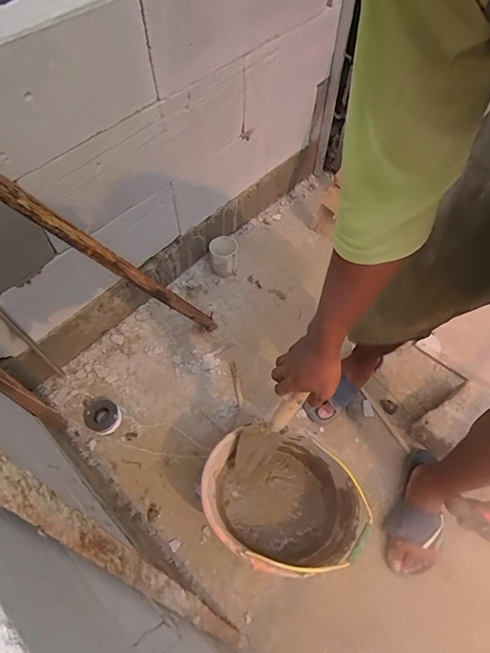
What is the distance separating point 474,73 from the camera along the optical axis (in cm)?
28.6

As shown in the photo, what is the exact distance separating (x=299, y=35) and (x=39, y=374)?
45.66 inches

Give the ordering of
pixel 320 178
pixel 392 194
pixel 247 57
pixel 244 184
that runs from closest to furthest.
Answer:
pixel 392 194 → pixel 247 57 → pixel 244 184 → pixel 320 178

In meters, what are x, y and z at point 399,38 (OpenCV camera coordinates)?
(0.105, -0.195, 0.275)

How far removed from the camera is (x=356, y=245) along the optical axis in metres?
0.467

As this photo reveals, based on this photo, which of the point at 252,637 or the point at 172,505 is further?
the point at 172,505

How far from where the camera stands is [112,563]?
48.2cm

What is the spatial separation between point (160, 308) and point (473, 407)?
0.944 m

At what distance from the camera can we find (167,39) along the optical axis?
0.797m

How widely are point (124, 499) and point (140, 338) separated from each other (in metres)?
0.465

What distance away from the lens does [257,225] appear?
1520 mm

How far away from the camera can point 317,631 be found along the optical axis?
903 millimetres

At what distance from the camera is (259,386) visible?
3.883 ft

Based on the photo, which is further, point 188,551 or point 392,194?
point 188,551

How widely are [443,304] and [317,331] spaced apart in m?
0.237

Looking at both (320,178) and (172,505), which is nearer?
(172,505)

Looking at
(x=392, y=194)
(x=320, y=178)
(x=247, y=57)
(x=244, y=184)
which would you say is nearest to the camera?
(x=392, y=194)

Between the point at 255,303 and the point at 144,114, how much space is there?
0.651 metres

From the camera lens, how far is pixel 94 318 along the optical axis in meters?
1.164

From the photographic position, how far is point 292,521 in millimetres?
918

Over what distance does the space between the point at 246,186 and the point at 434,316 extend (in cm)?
86.9

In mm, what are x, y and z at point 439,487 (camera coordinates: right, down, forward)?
(418, 345, 871)

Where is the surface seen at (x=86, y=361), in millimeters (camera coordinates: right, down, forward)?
(-471, 104, 1207)
